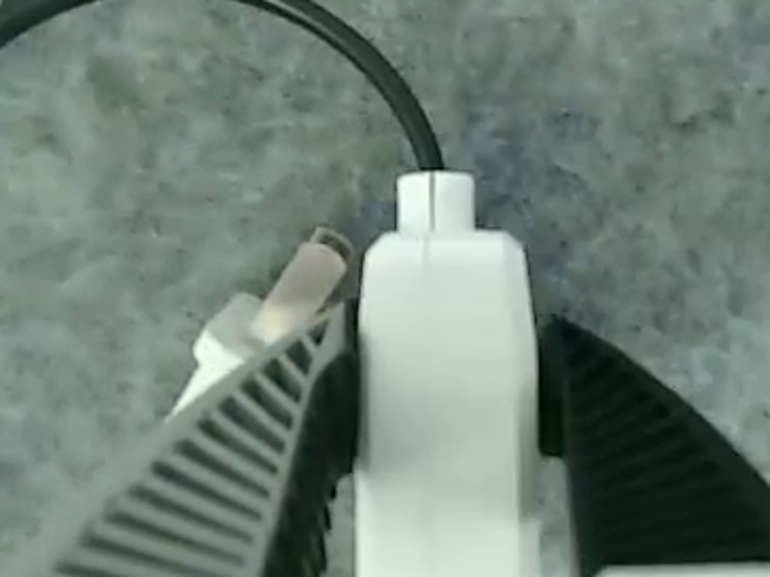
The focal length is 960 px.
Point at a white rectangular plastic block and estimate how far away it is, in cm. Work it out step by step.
Location: (448, 501)
Endpoints: (361, 421), (535, 421)
Apparent size = 535 − 361 = 174 px
Real size ≈ 2.1 cm
Depth = focal length × real size ÷ apparent size = 960 × 2.1 ÷ 174 = 11.6 cm
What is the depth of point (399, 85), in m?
0.138
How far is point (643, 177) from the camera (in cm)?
13.9
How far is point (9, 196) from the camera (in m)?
0.143
